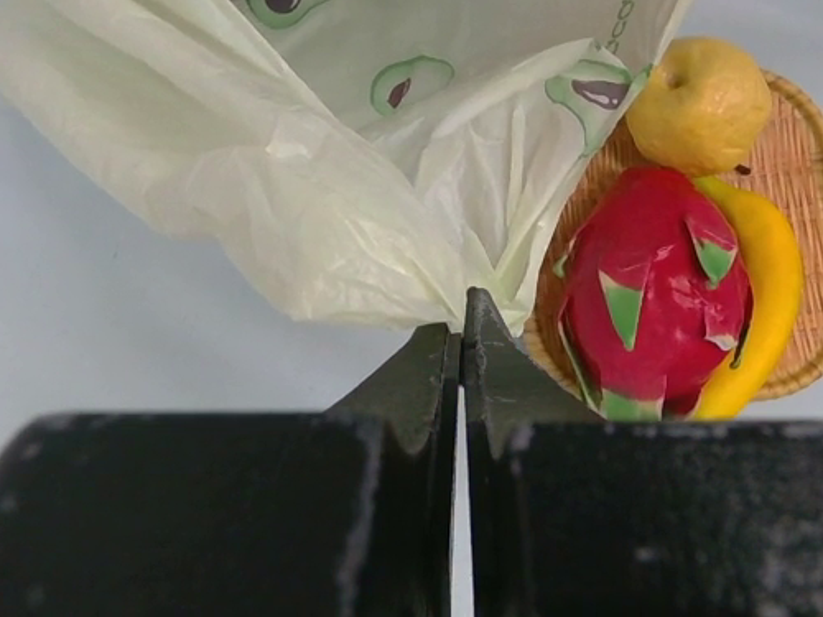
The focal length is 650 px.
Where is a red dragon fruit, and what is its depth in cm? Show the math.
Position in the image: (655, 301)
Edge pixels: (571, 244), (726, 353)
Size in the image = sqrt((726 - 571)**2 + (353 - 244)**2) = 189 px
Real size ~ 9.3 cm
Depth = focal length * real size / size in the image = 650 * 9.3 / 189 = 32.0 cm
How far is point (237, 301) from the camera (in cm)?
37.6
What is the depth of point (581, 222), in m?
0.346
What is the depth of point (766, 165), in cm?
39.5
